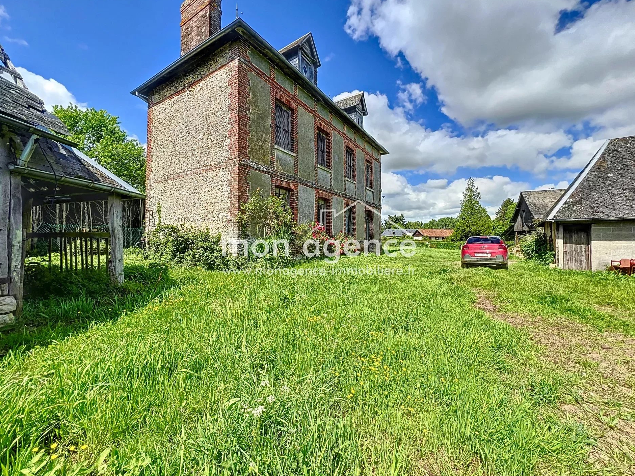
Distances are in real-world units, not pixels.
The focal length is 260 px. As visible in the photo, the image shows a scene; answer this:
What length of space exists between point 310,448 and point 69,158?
18.8ft

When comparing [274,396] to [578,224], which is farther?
[578,224]

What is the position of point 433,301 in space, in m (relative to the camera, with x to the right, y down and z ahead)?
(2.30, 1.26, 5.17)

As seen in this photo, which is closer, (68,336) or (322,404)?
(322,404)

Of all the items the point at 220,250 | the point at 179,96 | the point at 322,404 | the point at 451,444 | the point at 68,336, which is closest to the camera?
the point at 451,444

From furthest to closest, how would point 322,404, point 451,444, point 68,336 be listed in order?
point 68,336
point 322,404
point 451,444

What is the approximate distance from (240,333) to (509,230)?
3458cm

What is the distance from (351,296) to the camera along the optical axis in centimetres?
535

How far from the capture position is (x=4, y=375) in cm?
224

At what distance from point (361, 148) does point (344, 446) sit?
1745cm

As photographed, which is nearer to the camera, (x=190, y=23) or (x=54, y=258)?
(x=54, y=258)

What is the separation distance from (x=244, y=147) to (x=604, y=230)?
14.0 m

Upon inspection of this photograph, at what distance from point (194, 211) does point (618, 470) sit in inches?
421

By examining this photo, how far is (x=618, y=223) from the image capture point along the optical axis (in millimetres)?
9849

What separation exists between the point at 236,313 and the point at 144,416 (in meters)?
2.07

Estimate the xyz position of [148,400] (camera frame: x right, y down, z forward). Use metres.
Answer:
(-1.28, 1.22, 1.98)

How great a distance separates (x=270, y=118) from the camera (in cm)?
996

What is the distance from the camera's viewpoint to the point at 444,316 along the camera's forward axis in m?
4.27

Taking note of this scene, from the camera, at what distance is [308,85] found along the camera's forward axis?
11.5 m

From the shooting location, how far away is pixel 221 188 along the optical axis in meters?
9.00

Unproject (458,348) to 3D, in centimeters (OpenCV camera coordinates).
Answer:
(169, 133, 312)

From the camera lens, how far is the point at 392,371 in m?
2.53

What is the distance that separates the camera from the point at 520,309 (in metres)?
5.08
